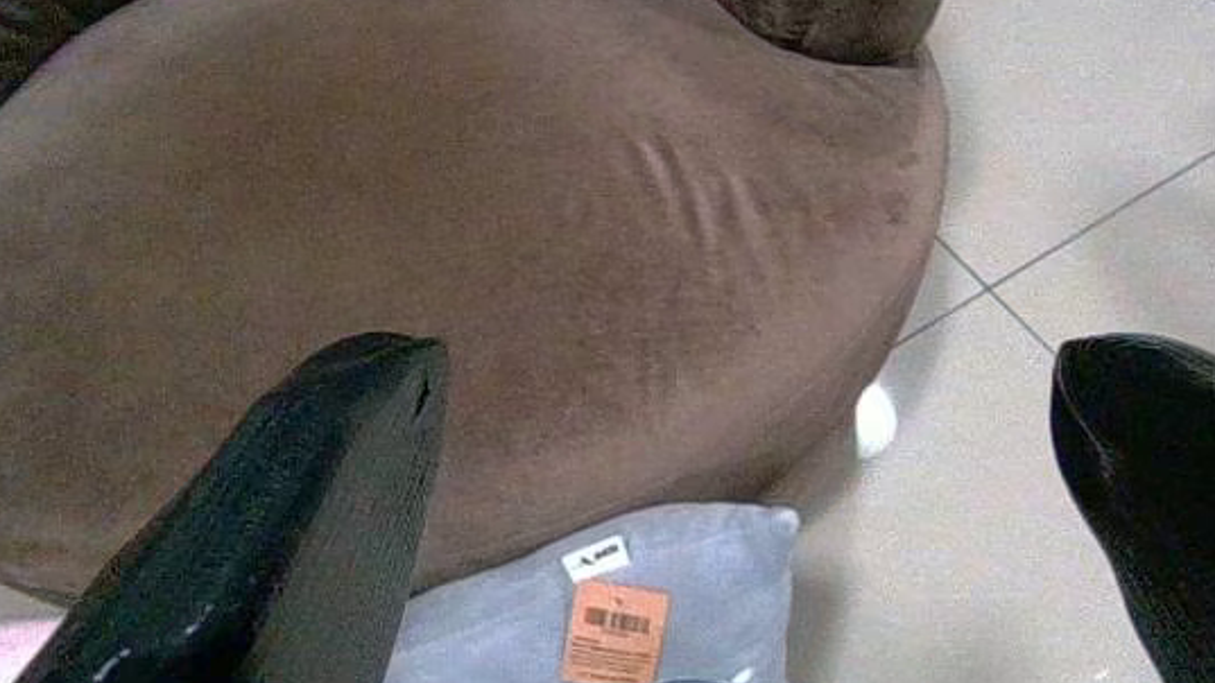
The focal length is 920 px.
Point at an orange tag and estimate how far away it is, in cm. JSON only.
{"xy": [618, 623], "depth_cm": 41.9}
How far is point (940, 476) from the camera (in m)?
0.847
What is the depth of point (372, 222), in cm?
53.0
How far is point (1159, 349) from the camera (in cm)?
9.0
